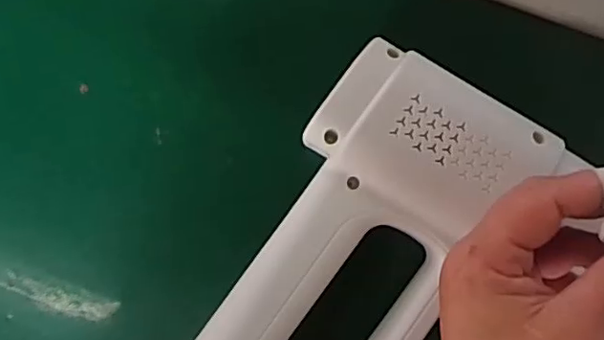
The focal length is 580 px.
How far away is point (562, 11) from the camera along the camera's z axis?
323 mm

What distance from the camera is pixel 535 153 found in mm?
265

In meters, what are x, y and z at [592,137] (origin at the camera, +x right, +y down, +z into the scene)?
(0.168, -0.018, 0.343)

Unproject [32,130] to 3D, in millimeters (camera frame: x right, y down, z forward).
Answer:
(-172, -25, 372)

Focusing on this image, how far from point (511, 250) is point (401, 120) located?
0.077 m

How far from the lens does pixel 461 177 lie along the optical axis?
10.29 inches

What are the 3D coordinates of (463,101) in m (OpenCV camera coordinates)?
(0.072, -0.030, 0.264)

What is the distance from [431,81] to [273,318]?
0.130m

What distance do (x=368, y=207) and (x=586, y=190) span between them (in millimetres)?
95

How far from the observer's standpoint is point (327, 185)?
0.277 m

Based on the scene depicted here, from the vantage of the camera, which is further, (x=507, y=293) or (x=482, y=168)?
(x=482, y=168)

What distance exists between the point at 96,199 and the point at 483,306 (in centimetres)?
25.3

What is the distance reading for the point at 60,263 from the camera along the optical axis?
13.85 inches

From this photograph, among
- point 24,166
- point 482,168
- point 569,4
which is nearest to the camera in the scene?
point 482,168

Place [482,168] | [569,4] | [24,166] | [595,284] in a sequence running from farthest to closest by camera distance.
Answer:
1. [24,166]
2. [569,4]
3. [482,168]
4. [595,284]

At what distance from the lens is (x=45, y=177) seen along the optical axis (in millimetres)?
362

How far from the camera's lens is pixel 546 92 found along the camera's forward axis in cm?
34.5

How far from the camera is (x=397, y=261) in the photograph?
1.041 ft

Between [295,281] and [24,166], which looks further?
[24,166]

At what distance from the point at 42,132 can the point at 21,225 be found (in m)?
0.063

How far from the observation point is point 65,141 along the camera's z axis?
375mm

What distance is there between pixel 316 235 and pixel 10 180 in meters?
0.203

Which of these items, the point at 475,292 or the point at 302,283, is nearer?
the point at 475,292
